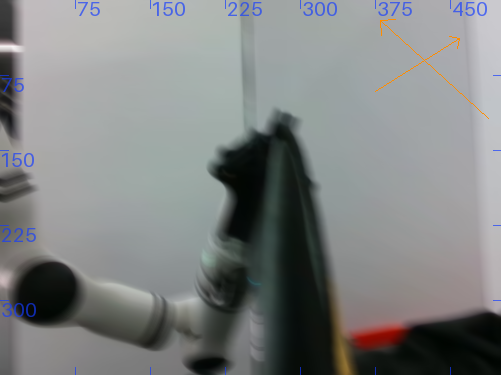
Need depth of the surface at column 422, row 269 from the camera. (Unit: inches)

The depth is 30.4 in.

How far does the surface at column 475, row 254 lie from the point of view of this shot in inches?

Approximately 30.6 in.

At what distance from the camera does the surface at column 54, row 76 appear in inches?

Maybe 30.7 in.

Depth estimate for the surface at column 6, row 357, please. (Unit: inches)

Maybe 29.9 in.

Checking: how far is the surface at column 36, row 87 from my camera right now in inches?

I'd estimate 30.7 in.

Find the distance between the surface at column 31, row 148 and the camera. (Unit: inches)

Somewhere near 30.2 in.

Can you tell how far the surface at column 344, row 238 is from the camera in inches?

Close to 30.5 in.

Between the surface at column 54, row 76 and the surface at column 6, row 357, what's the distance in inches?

It's about 18.1 in.

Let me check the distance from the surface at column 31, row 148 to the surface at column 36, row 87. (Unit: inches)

Around 4.0 in.

